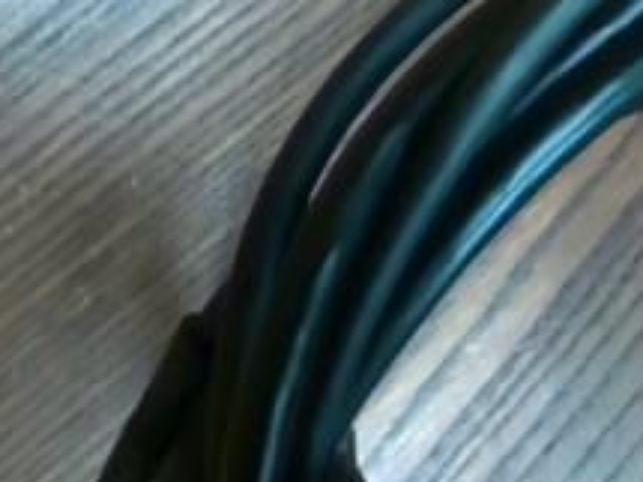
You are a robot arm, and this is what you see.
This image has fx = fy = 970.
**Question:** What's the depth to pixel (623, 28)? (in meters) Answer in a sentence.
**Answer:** Pixel (623, 28) appears at a camera distance of 0.079 m.

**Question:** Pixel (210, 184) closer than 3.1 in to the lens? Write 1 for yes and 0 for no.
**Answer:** 0

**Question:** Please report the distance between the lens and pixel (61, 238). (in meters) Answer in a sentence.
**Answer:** Pixel (61, 238) appears at a camera distance of 0.191 m.

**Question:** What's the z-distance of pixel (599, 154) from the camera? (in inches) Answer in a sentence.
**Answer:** Relative to the camera, pixel (599, 154) sits at a depth of 8.8 in.

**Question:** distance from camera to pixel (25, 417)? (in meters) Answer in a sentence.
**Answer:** Measured from the camera, pixel (25, 417) is 0.194 m away.

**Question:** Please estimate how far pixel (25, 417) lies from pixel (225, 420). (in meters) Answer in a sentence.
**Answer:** The direct distance between pixel (25, 417) and pixel (225, 420) works out to 0.130 m.

